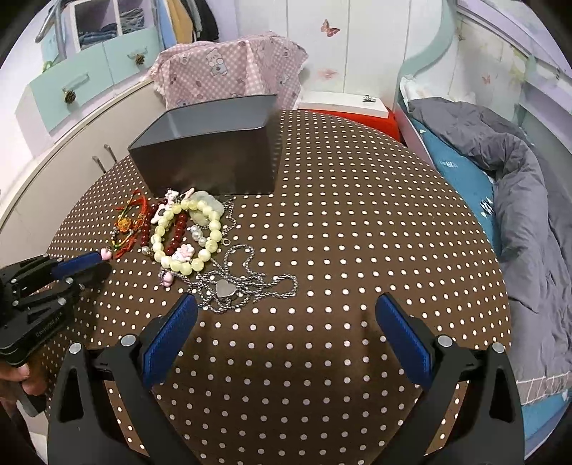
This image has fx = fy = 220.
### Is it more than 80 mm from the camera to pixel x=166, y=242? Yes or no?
Yes.

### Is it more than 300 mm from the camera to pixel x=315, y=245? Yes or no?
No.

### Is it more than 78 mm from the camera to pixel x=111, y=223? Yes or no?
Yes.

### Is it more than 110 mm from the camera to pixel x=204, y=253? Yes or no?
Yes.

